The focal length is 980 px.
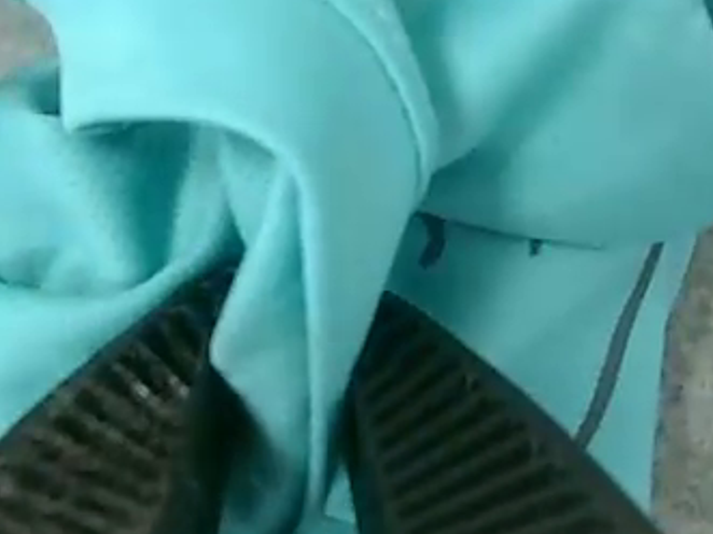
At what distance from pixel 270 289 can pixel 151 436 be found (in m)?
0.019

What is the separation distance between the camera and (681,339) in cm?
15.8

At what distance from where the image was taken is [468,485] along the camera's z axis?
0.312ft

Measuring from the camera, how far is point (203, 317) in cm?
11.4

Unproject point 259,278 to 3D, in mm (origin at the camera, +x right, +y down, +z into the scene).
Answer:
(-10, 1, 105)

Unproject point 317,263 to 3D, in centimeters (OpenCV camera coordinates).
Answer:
(-0.4, 0.0, 10.2)

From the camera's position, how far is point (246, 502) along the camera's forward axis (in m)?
0.120

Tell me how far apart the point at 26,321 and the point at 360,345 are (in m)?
0.043

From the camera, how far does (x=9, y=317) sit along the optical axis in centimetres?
12.4

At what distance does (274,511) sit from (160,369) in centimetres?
2.5

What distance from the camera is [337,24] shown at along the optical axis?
0.100 metres

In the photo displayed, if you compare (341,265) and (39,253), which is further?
(39,253)

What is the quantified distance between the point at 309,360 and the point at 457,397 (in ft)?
0.055

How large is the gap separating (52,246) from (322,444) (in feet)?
0.139

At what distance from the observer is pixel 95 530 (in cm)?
8.7

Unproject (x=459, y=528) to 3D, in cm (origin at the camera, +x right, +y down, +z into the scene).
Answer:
(0.9, 2.3, 9.0)

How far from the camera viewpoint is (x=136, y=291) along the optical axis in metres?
0.121

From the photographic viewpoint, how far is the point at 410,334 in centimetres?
11.7
